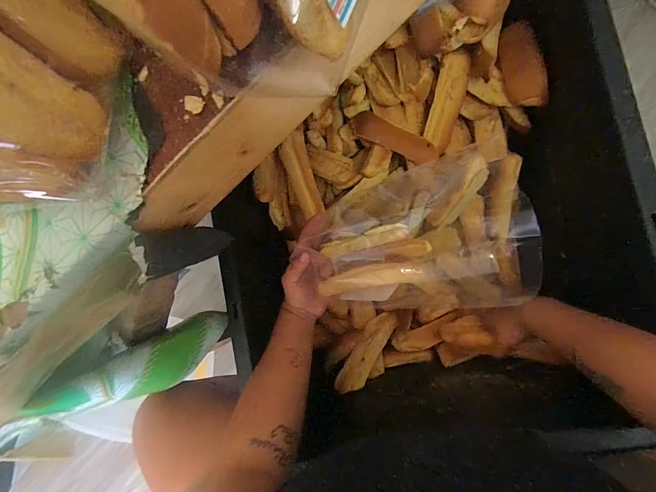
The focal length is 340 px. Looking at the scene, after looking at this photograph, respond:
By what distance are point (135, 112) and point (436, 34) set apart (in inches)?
14.71

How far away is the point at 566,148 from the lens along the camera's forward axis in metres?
0.432

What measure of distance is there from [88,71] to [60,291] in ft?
0.381

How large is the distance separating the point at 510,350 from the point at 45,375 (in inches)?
19.70

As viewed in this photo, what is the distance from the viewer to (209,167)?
0.651ft

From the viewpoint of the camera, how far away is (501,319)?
1.515 feet

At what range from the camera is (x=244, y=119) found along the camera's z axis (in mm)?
187

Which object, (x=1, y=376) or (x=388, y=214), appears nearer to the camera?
(x=1, y=376)

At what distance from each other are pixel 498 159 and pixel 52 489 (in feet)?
4.190

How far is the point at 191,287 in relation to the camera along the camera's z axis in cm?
82.1

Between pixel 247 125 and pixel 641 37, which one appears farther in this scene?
pixel 641 37

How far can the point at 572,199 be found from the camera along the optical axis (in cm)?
43.6

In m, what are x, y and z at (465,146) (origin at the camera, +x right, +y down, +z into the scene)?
(0.217, -0.156, 0.531)

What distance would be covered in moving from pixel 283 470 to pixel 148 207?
287 millimetres

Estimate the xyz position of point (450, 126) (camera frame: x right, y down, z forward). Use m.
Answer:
(0.183, -0.180, 0.508)

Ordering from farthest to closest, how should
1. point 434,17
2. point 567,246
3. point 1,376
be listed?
point 567,246
point 434,17
point 1,376

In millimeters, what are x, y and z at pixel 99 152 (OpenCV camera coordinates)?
(-109, -45, 162)

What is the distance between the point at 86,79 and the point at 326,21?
0.366 ft

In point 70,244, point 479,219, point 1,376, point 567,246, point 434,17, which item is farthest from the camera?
point 479,219

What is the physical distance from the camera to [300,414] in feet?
1.208

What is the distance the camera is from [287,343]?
407mm

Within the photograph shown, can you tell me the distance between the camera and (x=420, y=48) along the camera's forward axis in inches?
16.43

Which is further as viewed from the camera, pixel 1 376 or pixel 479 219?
pixel 479 219
